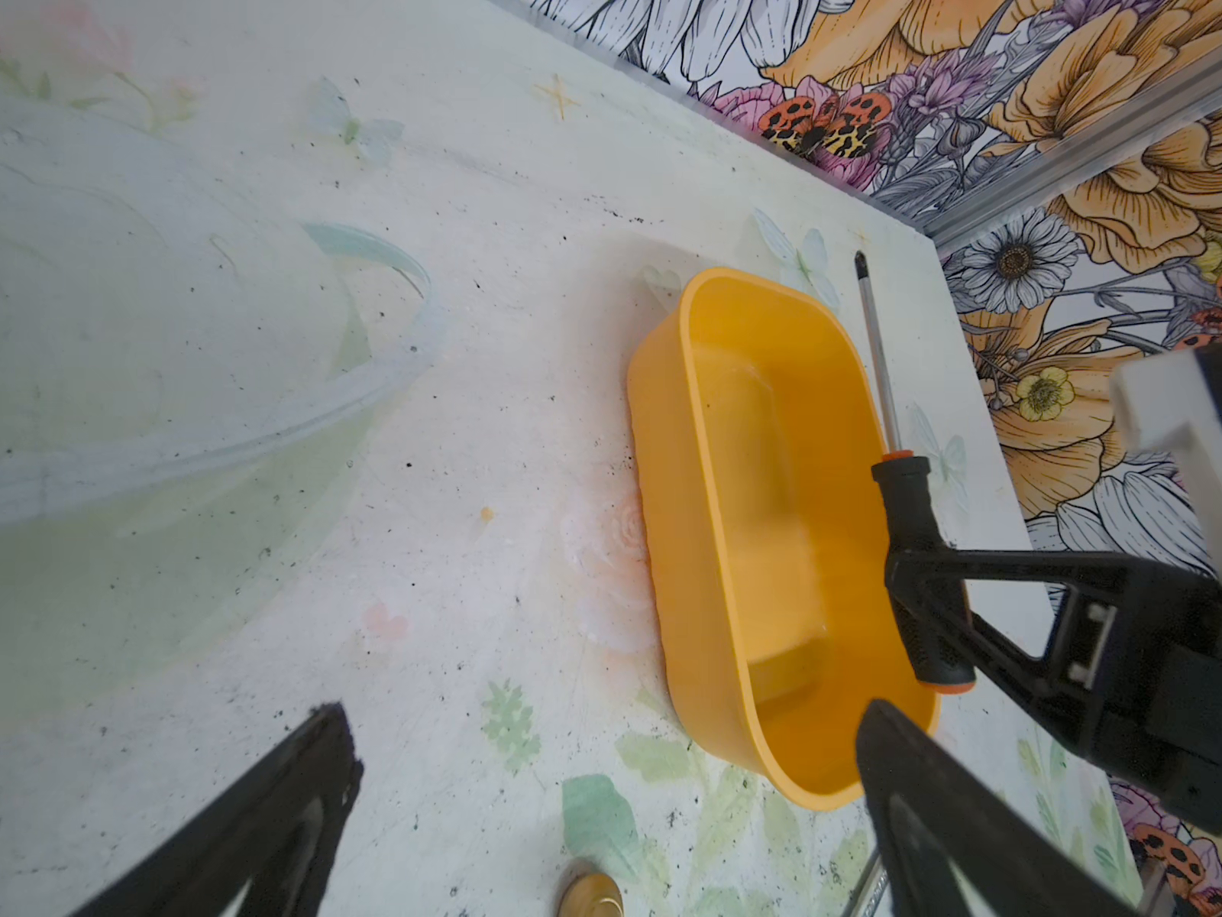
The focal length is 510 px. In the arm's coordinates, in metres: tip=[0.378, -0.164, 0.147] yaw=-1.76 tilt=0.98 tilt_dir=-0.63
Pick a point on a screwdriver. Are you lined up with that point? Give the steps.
Screwdriver: at (903, 472)
Going straight down, the gripper lands at: (415, 704)
Offset right in the picture ≈ 0.178 m
Offset up in the picture ≈ 0.089 m
Picture right, in the arm's axes = (cos(yaw), sin(yaw)) = (cos(-1.76), sin(-1.76)) = (-0.188, -0.982)
Picture up, in the arm's axes = (-sin(yaw), cos(yaw)) = (0.982, -0.188)
Move = offset right × picture right + offset up × picture up = 0.178 × (-0.188, -0.982) + 0.089 × (0.982, -0.188) = (0.054, -0.192) m
Goal = tip + move = (0.378, -0.164) + (0.054, -0.192) = (0.432, -0.356) m
Distance to move = √(0.054² + (-0.192)²) = 0.199 m
Lined up (within 0.02 m)? 0.199 ≥ 0.02, so no
